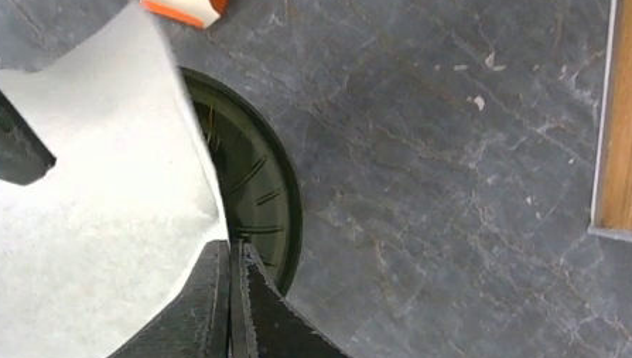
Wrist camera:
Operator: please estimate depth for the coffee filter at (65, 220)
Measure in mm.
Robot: Approximately 166mm.
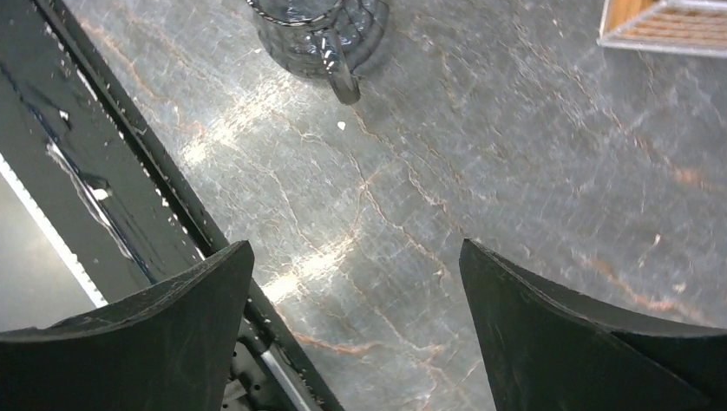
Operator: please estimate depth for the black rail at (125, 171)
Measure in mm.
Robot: Approximately 350mm.
